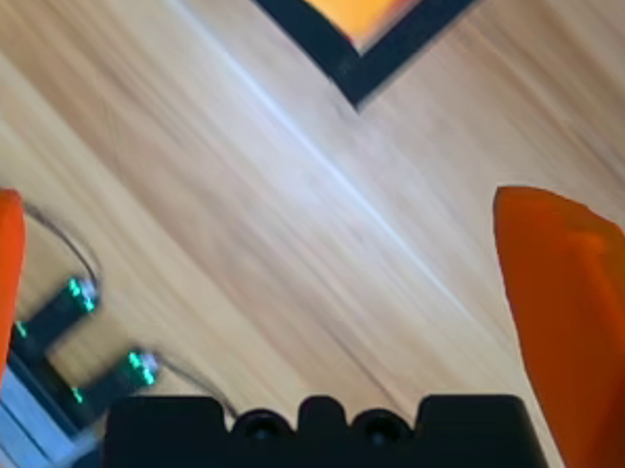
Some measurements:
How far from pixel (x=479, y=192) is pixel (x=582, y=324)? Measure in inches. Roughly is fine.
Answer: About 12 inches.
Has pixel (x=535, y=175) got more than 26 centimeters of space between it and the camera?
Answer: yes
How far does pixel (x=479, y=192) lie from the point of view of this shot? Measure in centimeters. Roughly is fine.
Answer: The depth is 41 centimeters.
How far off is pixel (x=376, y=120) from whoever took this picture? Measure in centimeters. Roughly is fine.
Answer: Close to 41 centimeters.
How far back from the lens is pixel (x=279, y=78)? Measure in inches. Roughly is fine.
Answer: About 16 inches from the camera.
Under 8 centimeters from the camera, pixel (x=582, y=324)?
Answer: no
